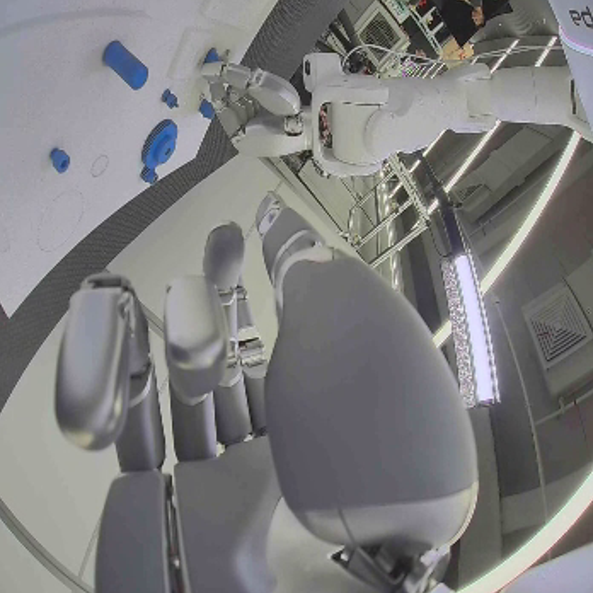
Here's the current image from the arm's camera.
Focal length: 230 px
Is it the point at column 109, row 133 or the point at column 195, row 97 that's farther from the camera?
The point at column 195, row 97
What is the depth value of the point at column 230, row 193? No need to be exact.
About 118 centimeters
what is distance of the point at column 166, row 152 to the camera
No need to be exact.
About 27 centimeters
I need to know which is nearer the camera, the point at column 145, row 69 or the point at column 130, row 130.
The point at column 145, row 69
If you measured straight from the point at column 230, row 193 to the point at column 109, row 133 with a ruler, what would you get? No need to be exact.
About 107 centimeters
